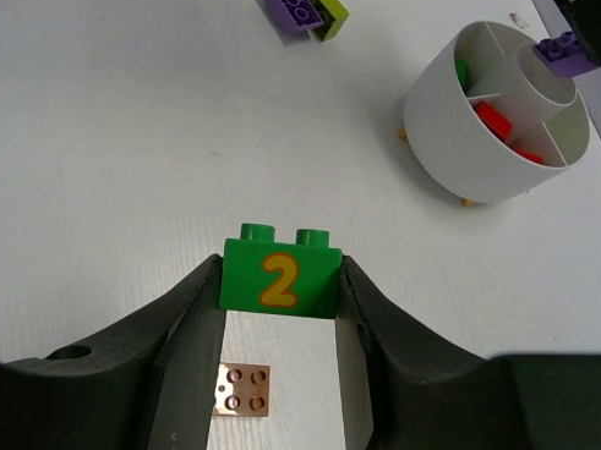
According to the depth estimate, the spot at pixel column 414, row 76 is 497 millimetres from the camera.
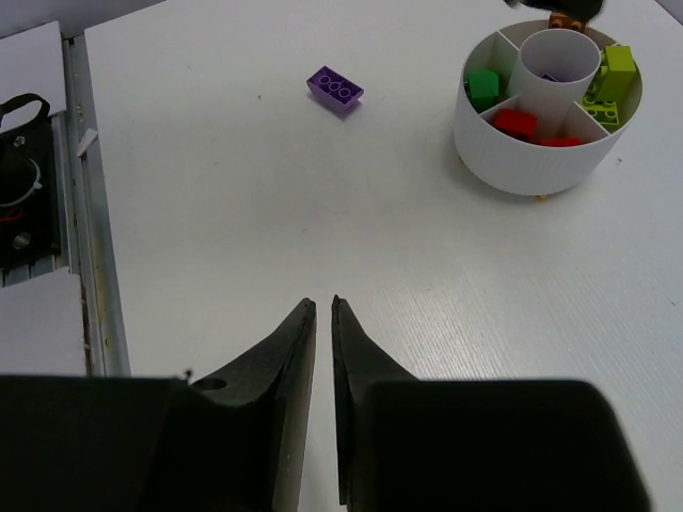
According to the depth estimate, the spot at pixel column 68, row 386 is 34 millimetres from the camera.
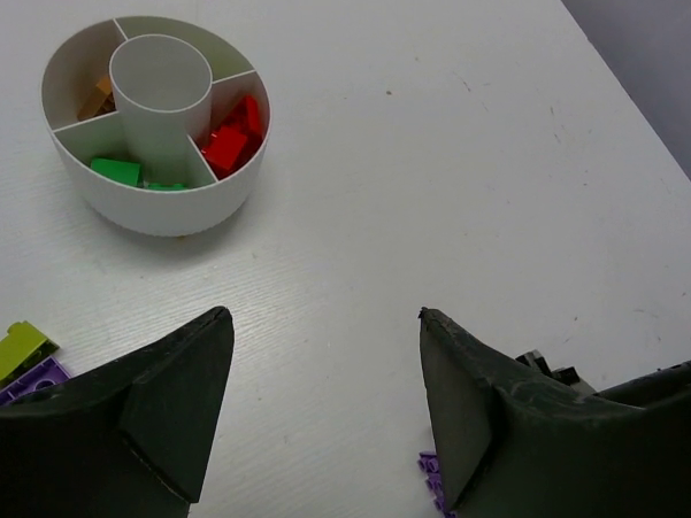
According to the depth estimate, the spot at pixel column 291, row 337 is 371 millimetres from the camera.
